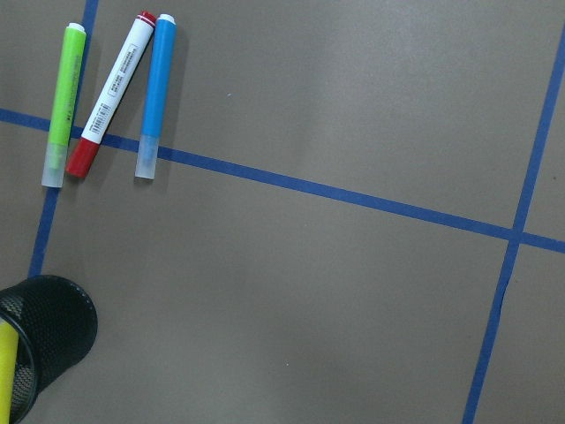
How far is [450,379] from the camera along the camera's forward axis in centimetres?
35.5

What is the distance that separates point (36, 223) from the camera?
34.0 cm

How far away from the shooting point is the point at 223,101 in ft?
1.12

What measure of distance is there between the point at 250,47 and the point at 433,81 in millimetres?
158

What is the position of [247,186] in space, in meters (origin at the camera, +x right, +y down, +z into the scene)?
(-0.030, -0.020, 0.345)

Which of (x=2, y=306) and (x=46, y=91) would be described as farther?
(x=46, y=91)

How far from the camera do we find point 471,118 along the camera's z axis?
348mm

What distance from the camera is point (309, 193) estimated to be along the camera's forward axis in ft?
1.14

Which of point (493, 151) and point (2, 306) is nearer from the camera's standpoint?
point (2, 306)

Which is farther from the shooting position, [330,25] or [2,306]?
[330,25]

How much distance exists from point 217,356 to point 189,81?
234 mm

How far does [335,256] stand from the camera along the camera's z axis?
1.144 ft

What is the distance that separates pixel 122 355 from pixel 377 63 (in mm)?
329

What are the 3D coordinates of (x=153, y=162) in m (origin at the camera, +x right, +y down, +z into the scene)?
(-0.106, -0.039, 0.334)

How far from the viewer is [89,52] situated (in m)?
0.34

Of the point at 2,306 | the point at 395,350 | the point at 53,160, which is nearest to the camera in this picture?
the point at 2,306

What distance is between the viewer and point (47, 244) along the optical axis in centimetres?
34.1

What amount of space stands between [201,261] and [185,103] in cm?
13.3

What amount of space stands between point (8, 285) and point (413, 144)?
363mm

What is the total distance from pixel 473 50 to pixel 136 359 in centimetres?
39.0

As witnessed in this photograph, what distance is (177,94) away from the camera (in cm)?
34.0

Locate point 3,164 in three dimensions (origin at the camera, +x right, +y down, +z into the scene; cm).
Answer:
(-23.2, -3.8, 33.8)

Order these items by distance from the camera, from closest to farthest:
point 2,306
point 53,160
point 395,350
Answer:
point 2,306 < point 53,160 < point 395,350
